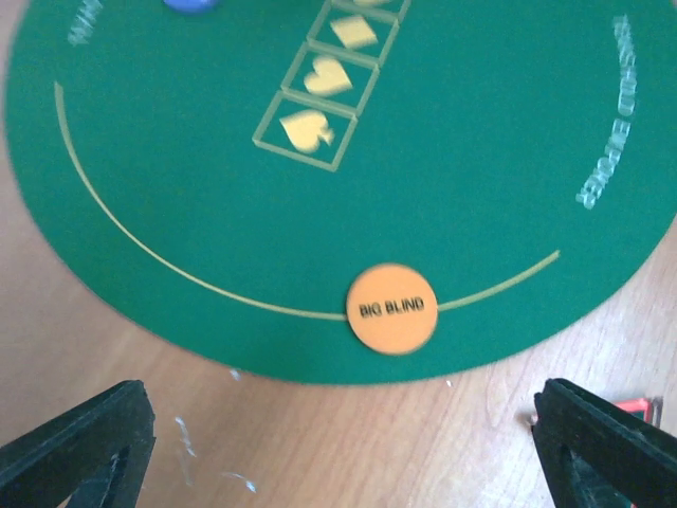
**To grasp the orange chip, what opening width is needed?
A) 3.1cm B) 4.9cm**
B)

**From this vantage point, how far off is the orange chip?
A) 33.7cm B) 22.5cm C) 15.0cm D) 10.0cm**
B)

